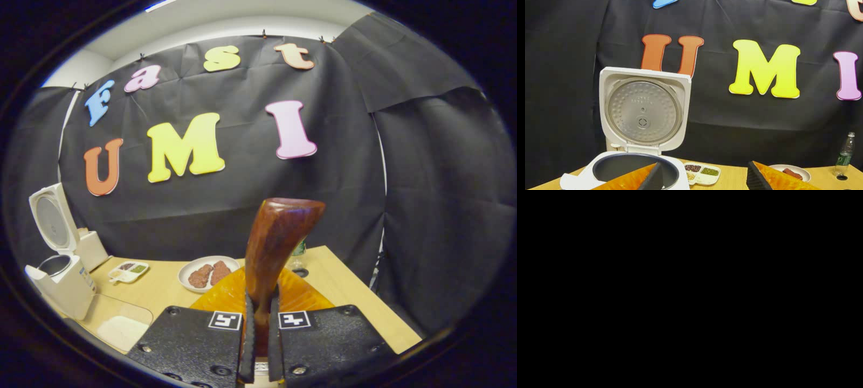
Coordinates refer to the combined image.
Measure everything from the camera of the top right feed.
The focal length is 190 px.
Can you tell if the plastic bottle at pixel column 844, row 155 is closer to the camera than the surface at column 634, row 57?
A) Yes B) No
Answer: A
More than 200 cm between the camera and the surface at column 712, row 162?
A) Yes B) No
Answer: B
Need depth of the small divided dish at pixel column 702, row 171 from the camera.
A) 63.8 cm B) 42.3 cm C) 96.2 cm D) 28.0 cm
Answer: A
Straight-line distance, the small divided dish at pixel column 702, row 171 to the surface at column 793, row 144?
A) 27.0 cm B) 47.5 cm
Answer: B
Let me check the distance from the plastic bottle at pixel column 844, row 155 to the surface at column 666, row 114.
A) 34.7 cm B) 16.9 cm C) 71.1 cm D) 8.2 cm
Answer: C
